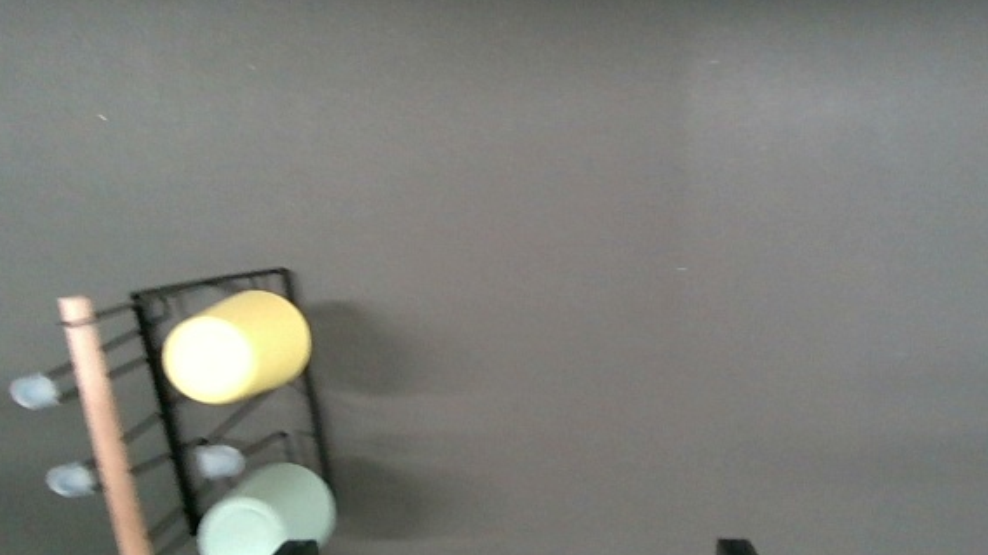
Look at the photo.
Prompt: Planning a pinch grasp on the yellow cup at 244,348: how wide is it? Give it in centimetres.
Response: Roughly 6.9 centimetres.

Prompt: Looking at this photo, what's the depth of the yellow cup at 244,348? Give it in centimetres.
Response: Roughly 45.4 centimetres.

